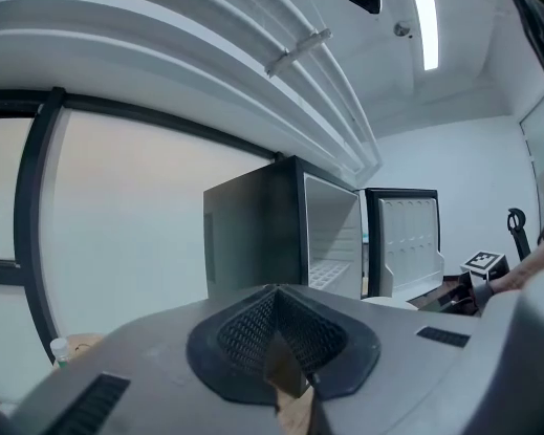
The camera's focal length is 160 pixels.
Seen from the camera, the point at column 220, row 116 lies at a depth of 86cm.
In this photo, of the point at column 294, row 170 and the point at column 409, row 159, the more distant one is the point at column 409, row 159.
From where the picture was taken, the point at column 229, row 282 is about 36cm away.
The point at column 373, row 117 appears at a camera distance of 225cm.
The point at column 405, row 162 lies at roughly 207cm from the camera.
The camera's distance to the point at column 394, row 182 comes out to 223cm.
